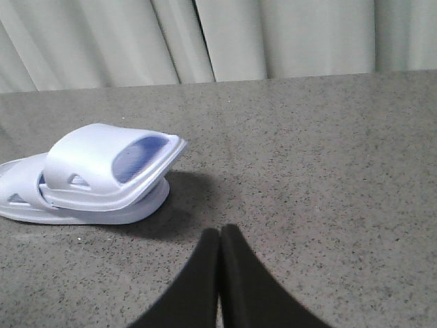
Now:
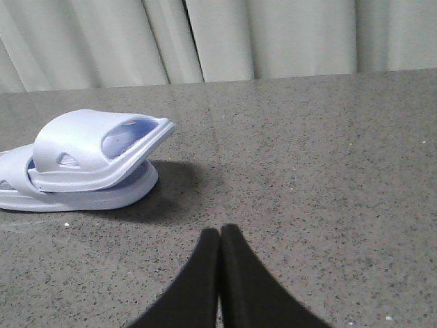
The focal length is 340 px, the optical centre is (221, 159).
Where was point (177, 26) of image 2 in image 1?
[187, 25]
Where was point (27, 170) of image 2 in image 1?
[38, 186]
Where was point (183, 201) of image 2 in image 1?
[195, 216]
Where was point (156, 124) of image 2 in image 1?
[168, 143]
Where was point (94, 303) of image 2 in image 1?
[108, 326]
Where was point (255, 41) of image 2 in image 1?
[267, 40]
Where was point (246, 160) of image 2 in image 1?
[259, 171]
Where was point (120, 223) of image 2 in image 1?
[131, 238]
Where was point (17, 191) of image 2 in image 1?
[28, 204]
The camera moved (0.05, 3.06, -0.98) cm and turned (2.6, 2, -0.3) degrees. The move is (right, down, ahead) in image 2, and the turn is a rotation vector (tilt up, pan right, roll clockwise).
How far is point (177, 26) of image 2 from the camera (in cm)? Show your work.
In image 1: (187, 25)
Lens distortion: small
Corrected for the turn = (187, 25) rotated by (-2.6, -2, 0.3) degrees = (176, 42)
Disparity in y = 42 - 26 = 16 px
Pixels from centre = 42 - 159 = -117 px
Depth = (focal length * move down - pixels from centre * move ahead) / disparity = (340 * 3.06 - (-117) * (-0.98)) / 16 = (1040.4 - 114.66) / 16 = 925.74 / 16 = 57.9 cm
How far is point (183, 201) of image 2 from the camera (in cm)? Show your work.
In image 1: (195, 216)
Lens distortion: small
Corrected for the turn = (195, 216) rotated by (-2.6, -2, 0.3) degrees = (182, 232)
Disparity in y = 232 - 201 = 31 px
Pixels from centre = 232 - 159 = 73 px
Depth = (focal length * move down - pixels from centre * move ahead) / disparity = (340 * 3.06 - 73 * (-0.98)) / 31 = (1040.4 - (-71.54)) / 31 = 1111.94 / 31 = 35.9 cm
